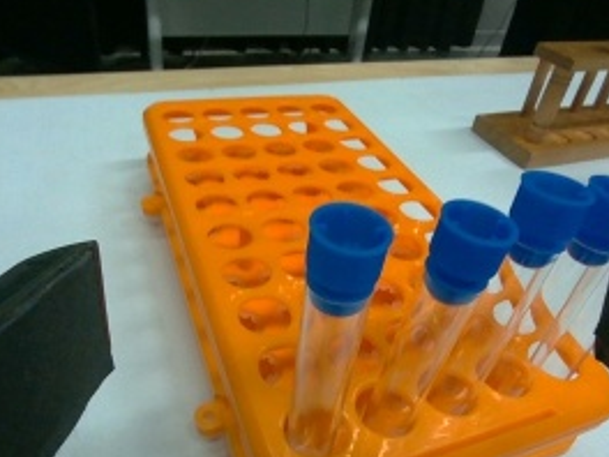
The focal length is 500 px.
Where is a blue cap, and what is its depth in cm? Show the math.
Pixel: (349, 234)
Edge pixels: (344, 315), (353, 203)
Apparent span = sqrt((353 - 344)^2 + (315 - 203)^2) = 112 px
True span: about 2.2 cm
Depth = focal length * true span / apparent span = 500 * 2.2 / 112 = 9.8 cm
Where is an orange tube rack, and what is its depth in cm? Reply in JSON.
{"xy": [254, 158], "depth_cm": 25.5}
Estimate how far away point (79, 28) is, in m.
1.518
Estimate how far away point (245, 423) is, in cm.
14.2
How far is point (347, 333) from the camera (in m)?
0.105
